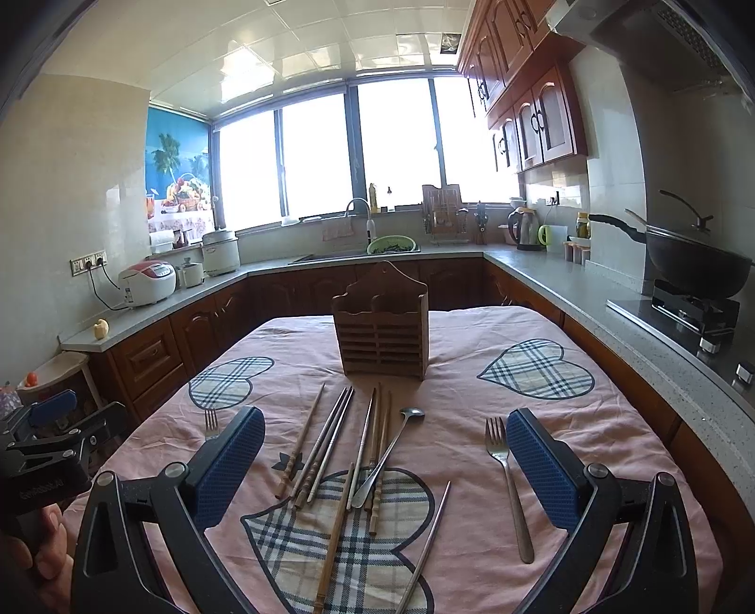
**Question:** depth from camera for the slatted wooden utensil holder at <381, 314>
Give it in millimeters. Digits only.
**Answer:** 424

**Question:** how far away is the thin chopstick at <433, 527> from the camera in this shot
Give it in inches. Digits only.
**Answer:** 8.1

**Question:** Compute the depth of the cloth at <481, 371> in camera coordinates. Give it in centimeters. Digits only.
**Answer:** 44.3

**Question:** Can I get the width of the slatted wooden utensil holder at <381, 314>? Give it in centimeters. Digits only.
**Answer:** 14.3

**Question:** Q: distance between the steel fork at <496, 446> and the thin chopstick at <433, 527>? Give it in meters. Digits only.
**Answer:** 0.123

